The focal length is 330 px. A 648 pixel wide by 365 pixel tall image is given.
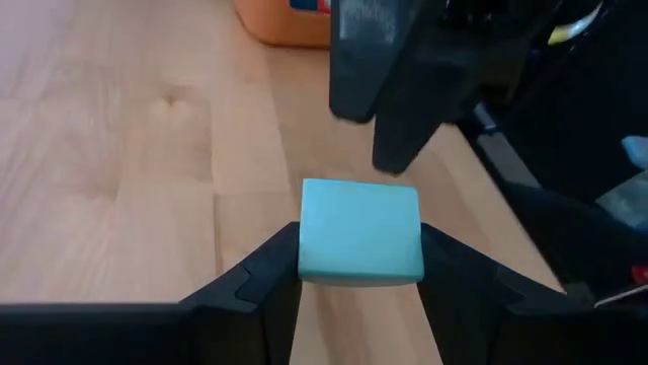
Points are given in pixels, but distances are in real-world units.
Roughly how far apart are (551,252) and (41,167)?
1.090 ft

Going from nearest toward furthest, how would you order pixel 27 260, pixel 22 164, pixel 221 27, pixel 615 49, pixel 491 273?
pixel 491 273, pixel 27 260, pixel 22 164, pixel 221 27, pixel 615 49

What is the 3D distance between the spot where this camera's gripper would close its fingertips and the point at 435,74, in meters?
0.074

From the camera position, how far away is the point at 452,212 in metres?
0.243

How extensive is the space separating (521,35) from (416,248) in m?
0.099

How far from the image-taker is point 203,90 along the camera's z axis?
238mm

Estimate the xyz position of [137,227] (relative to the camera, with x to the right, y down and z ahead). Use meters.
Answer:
(-0.093, 0.020, 0.159)

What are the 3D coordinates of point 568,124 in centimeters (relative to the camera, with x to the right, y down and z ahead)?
(139.8, -35.8, 187.8)

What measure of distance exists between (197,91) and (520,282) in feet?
0.763

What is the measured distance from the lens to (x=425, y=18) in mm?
79

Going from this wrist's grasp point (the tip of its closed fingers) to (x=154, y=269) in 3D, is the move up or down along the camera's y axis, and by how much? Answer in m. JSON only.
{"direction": "down", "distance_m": 0.019}

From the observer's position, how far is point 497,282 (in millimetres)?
66

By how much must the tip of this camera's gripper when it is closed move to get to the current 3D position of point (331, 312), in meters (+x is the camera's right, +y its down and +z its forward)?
(-0.008, 0.045, 0.055)

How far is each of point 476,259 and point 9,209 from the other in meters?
0.190

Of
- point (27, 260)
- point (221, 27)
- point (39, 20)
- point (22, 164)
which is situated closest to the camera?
point (27, 260)

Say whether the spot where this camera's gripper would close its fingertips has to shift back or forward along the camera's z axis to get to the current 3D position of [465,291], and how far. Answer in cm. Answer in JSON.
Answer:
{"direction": "back", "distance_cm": 3.9}

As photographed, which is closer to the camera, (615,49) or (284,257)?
(284,257)

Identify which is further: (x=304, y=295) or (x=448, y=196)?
(x=448, y=196)

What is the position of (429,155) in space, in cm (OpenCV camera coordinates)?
(8.8, -2.6, 28.0)

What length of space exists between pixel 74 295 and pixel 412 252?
13.7 centimetres

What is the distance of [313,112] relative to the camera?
26.5cm

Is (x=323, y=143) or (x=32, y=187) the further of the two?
(x=323, y=143)

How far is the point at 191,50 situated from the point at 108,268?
0.191 meters

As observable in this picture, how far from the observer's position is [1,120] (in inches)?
6.75

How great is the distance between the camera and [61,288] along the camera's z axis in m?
0.133

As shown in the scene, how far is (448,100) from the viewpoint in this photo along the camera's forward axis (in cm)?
12.5

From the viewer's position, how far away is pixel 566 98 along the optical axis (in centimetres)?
190.2
